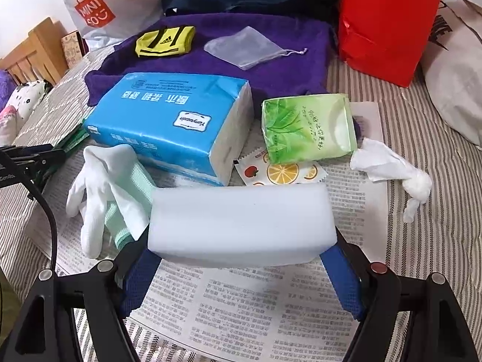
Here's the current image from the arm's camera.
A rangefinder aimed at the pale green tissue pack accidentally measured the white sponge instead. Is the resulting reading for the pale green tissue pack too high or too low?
too low
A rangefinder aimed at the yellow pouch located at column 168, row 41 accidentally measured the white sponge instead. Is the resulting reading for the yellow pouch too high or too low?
too low
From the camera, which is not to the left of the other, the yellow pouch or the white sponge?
the white sponge
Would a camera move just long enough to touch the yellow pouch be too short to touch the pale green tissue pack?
no
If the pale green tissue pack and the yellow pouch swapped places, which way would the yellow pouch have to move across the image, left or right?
right
